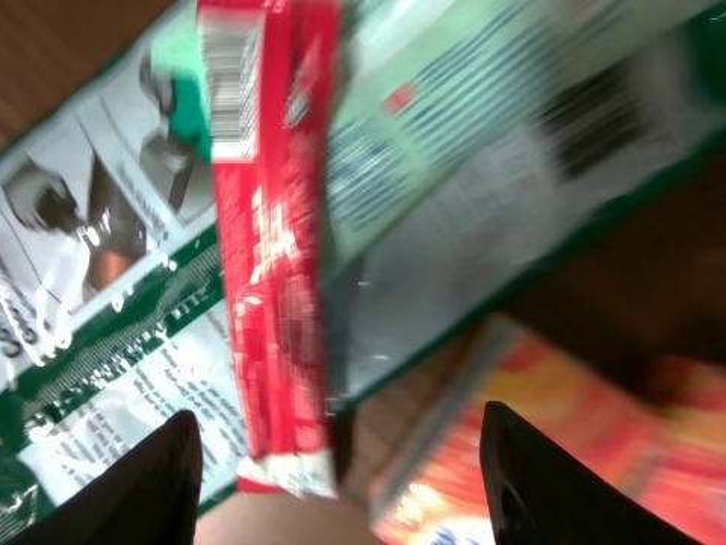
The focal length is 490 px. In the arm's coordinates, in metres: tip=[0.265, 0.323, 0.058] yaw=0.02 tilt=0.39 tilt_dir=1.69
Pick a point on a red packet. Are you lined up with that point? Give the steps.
Red packet: at (266, 38)
Spot straight below the gripper: (339, 376)
Error right in the picture ≈ -0.015 m
Error up in the picture ≈ 0.087 m
Picture right, in the arm's axes = (cos(yaw), sin(yaw)) = (cos(0.02), sin(0.02)) = (1.000, 0.020)
Picture up, in the arm's axes = (-sin(yaw), cos(yaw)) = (-0.020, 1.000)
Move = error right * picture right + error up * picture up = -0.015 * (1.000, 0.020) + 0.087 * (-0.020, 1.000) = (-0.017, 0.087) m
Target = tip + move = (0.265, 0.323) + (-0.017, 0.087) = (0.248, 0.410) m
Length of the move = sqrt((-0.017)^2 + 0.087^2) = 0.089 m
Lined up (within 0.02 m)? 0.089 >= 0.02, so no
